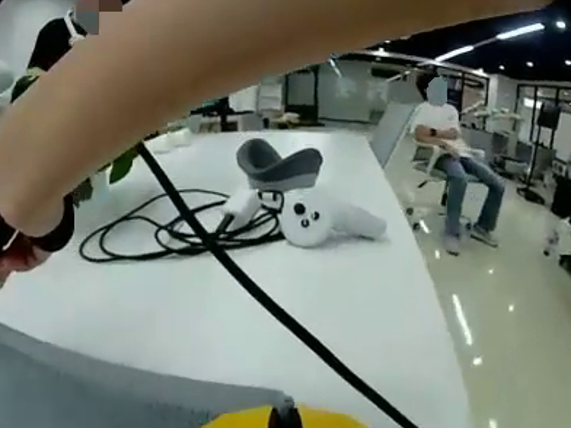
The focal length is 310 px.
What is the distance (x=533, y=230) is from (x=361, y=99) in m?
4.406

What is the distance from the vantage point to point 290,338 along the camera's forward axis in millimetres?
235

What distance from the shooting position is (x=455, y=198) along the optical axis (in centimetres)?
210.6

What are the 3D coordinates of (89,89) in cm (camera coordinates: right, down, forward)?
(-6.3, -4.4, 8.1)

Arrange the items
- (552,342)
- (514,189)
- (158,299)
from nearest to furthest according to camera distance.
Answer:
(158,299)
(552,342)
(514,189)

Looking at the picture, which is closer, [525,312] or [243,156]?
[243,156]

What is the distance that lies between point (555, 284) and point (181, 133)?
2745 mm

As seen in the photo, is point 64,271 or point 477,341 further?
point 477,341

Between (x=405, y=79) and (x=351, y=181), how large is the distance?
6213 mm

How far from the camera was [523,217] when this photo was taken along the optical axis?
9.859ft

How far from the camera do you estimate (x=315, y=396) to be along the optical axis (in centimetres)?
18.1

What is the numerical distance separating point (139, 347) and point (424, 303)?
0.267 meters

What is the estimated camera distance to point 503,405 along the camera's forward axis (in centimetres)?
91.7

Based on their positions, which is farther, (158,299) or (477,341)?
(477,341)

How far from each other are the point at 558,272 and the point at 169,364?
2.988m

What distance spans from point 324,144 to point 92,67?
3.615ft

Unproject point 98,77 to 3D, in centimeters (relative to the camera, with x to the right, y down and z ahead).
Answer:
(-5.9, -4.6, 7.9)

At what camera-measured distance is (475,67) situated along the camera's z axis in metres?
5.175

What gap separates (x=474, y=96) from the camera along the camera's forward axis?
5340 mm

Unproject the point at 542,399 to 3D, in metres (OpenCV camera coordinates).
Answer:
(1.235, 0.812, 0.877)

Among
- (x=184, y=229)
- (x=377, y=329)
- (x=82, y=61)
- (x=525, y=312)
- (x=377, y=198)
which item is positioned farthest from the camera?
(x=525, y=312)

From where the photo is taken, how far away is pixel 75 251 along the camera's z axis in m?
0.377

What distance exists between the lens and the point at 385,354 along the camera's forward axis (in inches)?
8.49
